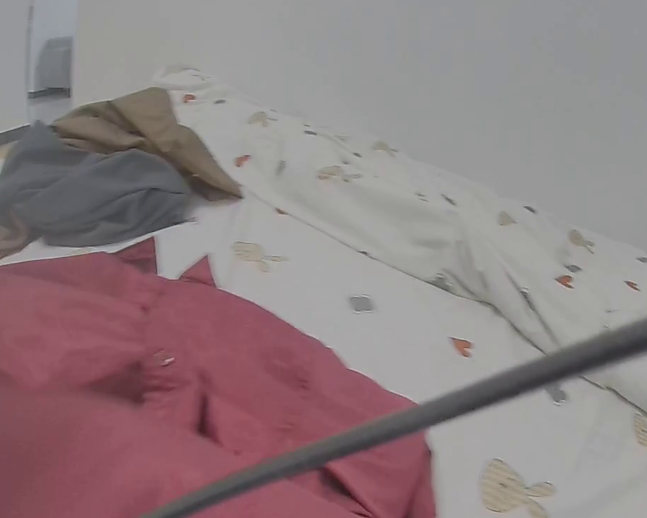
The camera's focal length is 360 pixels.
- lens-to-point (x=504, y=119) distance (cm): 92.3
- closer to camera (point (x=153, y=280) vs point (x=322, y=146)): point (x=153, y=280)
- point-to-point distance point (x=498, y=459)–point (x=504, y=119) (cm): 92.1
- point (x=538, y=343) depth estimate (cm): 44.6
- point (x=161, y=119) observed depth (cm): 64.0
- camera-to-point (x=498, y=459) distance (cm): 28.1
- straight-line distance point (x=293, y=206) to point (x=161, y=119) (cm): 28.3
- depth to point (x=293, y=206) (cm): 73.2
